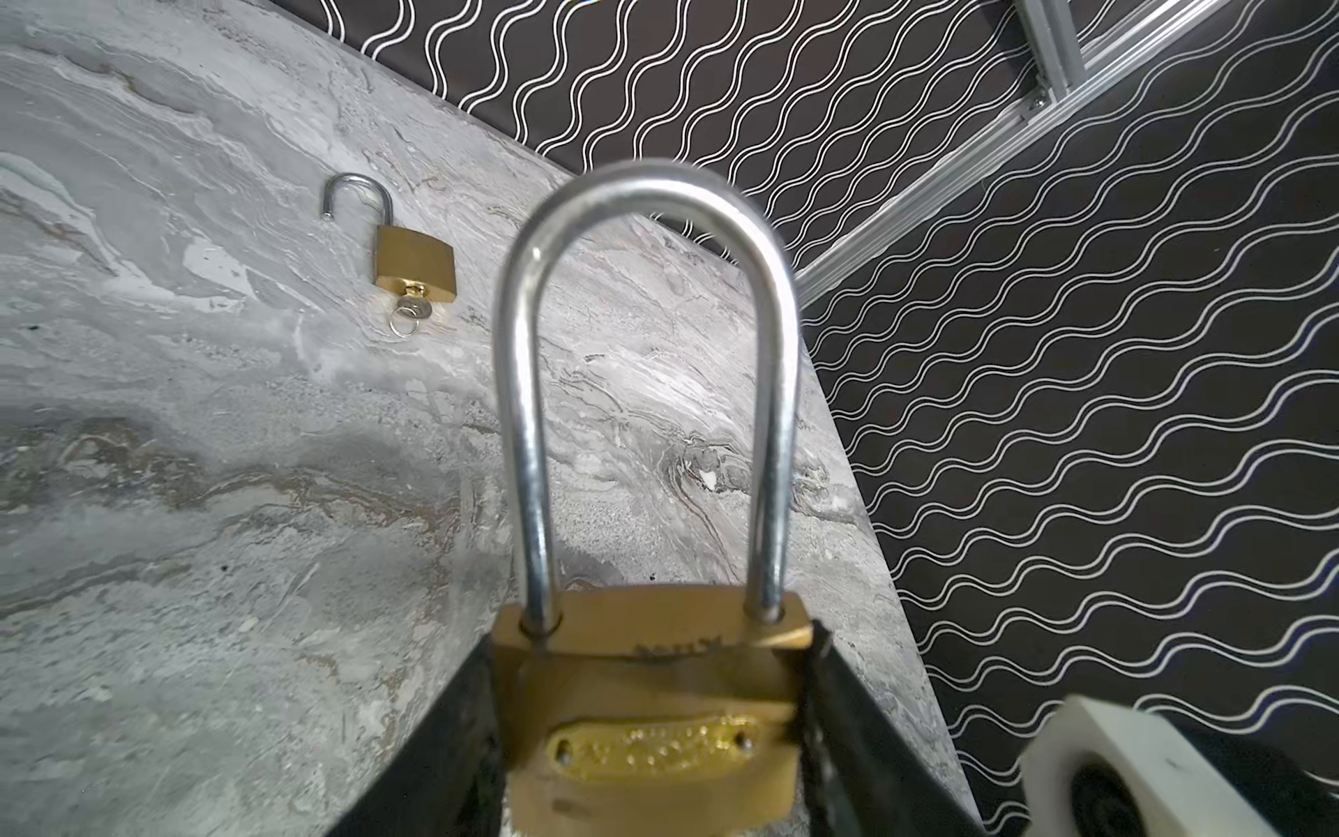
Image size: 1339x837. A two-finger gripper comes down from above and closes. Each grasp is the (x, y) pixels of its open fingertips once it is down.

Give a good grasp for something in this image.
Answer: [[351, 253], [465, 285]]

